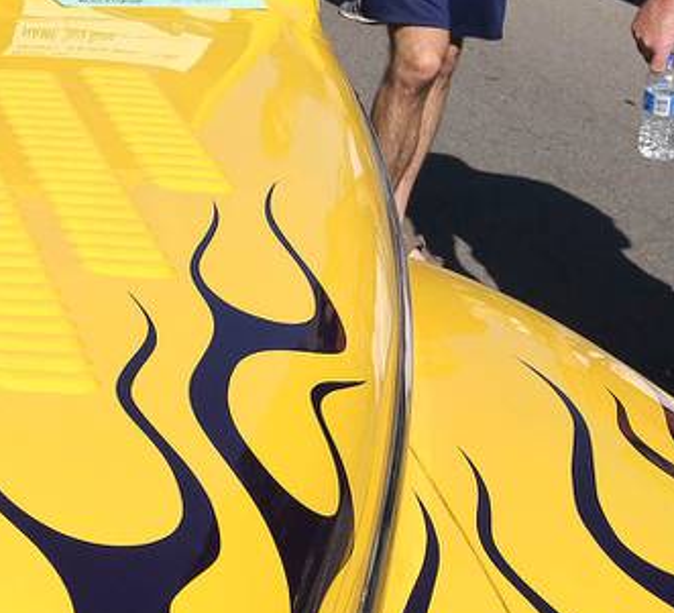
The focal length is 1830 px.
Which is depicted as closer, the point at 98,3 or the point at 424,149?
the point at 98,3

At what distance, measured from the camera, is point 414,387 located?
8.18 ft

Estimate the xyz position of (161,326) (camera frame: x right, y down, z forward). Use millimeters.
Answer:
(-182, 21, 1905)

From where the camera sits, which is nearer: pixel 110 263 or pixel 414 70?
pixel 110 263

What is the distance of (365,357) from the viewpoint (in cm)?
204

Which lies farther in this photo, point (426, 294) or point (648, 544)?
point (426, 294)

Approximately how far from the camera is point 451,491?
223 centimetres

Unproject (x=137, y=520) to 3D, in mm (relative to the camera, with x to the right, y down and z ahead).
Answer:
(-178, 189, 1637)

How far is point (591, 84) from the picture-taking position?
823cm

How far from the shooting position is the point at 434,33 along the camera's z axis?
4.96 meters

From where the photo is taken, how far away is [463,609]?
6.57 ft

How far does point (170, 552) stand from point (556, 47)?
7.68 metres

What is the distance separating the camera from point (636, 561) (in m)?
2.13

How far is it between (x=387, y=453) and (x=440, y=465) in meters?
0.32

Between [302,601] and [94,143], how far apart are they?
81cm

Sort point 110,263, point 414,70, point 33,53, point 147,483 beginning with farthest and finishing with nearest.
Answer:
point 414,70 > point 33,53 > point 110,263 > point 147,483

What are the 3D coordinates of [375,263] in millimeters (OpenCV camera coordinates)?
(47, -52, 2227)

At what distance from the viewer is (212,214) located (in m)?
2.16

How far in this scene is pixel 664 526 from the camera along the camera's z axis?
2.22 meters

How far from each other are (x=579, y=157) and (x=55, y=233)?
16.6 ft

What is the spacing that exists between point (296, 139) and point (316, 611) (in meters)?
0.86

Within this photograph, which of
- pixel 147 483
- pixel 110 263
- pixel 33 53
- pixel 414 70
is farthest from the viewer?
pixel 414 70

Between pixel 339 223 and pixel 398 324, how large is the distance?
148mm
